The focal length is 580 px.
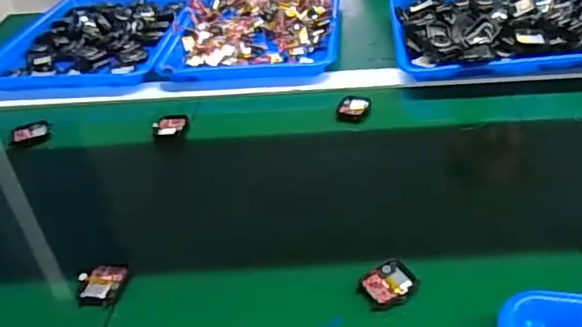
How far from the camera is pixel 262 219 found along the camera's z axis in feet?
2.392

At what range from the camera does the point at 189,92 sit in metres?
0.784

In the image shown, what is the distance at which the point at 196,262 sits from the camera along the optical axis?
736mm

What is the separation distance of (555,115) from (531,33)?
0.115m

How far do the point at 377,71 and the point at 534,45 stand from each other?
0.208 m

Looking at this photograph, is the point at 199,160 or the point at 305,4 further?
the point at 305,4

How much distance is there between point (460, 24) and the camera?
29.45 inches

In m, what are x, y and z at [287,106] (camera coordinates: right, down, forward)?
(-0.002, -0.074, 0.737)

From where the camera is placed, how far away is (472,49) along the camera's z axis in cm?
71.2

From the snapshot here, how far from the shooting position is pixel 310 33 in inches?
33.18

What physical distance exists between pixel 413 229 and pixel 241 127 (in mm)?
246

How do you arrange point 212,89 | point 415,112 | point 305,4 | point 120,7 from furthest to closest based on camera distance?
point 120,7, point 305,4, point 212,89, point 415,112

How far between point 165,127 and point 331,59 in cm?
23.6

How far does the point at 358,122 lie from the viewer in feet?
2.278

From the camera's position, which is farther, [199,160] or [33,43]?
[33,43]

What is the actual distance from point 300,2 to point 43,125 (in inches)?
15.62

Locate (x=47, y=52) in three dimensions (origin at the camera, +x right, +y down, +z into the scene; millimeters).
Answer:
(-350, -165, 881)

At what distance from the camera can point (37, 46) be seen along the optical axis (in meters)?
0.897

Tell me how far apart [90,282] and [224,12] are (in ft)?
1.764

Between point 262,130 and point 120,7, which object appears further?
point 120,7

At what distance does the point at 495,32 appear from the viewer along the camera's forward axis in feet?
2.359

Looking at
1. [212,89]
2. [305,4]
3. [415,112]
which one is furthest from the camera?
[305,4]

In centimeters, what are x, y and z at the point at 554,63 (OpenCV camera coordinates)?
(34.2, -12.9, 70.2)
